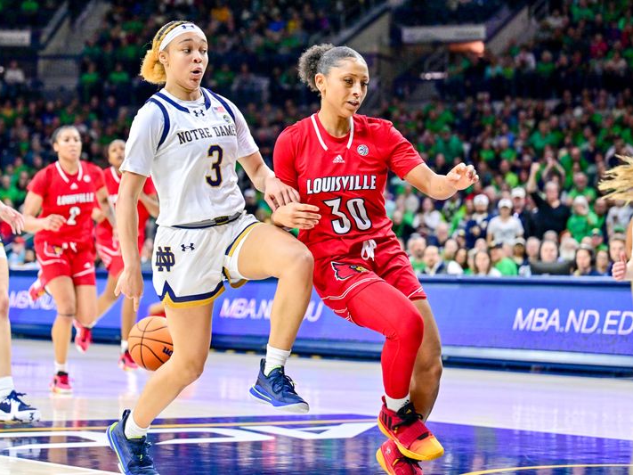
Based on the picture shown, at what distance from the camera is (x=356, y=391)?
2161 centimetres

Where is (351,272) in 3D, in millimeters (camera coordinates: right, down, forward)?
(186, 186, 11947)

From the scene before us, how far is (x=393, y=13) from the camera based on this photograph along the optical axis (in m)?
58.5

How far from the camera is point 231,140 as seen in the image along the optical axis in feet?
39.7

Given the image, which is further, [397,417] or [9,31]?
[9,31]

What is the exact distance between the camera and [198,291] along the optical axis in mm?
11645

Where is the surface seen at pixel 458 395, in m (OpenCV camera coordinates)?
(1.35, 1.50, 21.27)

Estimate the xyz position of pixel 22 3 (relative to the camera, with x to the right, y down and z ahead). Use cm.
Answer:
(-882, -703, 6688)

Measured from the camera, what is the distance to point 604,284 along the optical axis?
25708mm

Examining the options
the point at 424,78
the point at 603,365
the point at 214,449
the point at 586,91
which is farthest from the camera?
the point at 424,78

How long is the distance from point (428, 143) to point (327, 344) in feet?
50.2

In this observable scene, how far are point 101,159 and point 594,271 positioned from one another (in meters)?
25.8

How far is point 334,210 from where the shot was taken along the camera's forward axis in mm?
12141

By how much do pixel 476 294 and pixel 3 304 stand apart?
12992 millimetres

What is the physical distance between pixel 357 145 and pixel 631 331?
13227 mm

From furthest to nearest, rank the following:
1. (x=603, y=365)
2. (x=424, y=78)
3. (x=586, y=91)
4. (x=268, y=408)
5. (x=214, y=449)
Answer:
(x=424, y=78) > (x=586, y=91) > (x=603, y=365) > (x=268, y=408) > (x=214, y=449)

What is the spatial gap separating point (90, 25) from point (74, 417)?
50991mm

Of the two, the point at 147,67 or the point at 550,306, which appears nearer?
the point at 147,67

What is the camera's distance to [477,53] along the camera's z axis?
52.8m

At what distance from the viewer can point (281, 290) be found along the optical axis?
11241 millimetres

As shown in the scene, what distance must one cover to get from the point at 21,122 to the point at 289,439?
43884 millimetres

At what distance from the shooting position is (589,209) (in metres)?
33.4

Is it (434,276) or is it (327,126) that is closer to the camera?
(327,126)
